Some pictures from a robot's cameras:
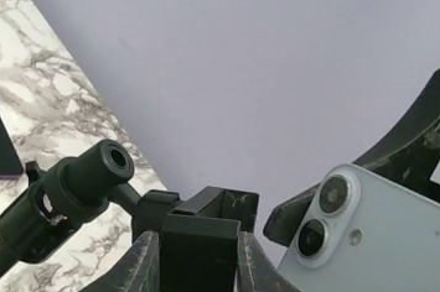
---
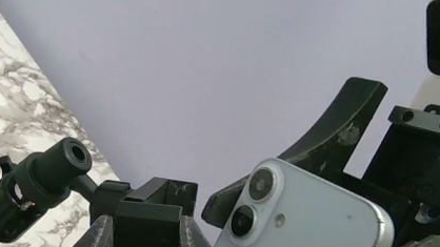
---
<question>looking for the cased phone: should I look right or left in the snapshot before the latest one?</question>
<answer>right</answer>
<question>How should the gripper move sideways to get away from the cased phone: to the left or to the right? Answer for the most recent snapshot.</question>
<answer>left</answer>
